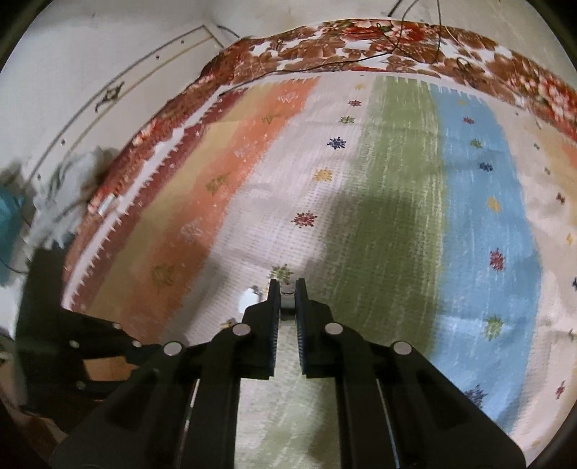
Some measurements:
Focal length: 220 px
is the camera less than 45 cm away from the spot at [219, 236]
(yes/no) Yes.
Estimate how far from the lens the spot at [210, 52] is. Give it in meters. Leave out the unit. 0.711
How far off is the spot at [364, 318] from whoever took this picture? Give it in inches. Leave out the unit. 5.9
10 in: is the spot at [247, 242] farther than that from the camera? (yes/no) No.
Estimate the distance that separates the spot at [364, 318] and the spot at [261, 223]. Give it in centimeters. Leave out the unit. 13.5
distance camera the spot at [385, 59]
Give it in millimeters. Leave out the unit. 369
